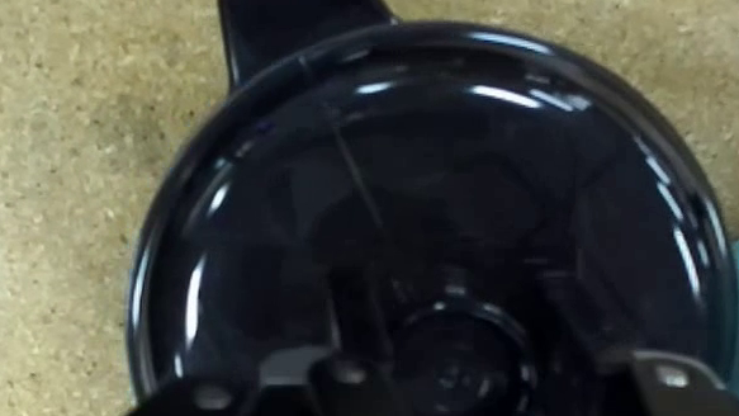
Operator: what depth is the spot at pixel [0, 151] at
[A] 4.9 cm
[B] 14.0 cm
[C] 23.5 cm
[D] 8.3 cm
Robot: [C]
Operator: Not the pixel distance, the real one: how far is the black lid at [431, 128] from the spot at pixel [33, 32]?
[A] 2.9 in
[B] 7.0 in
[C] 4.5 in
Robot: [C]
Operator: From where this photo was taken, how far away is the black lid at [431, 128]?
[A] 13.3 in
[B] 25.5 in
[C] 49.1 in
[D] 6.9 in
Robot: [D]
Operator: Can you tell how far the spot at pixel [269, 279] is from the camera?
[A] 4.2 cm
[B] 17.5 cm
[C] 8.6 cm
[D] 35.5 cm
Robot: [B]
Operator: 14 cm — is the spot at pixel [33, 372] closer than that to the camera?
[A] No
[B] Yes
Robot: [A]
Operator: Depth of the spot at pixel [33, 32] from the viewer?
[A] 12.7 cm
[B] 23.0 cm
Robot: [B]
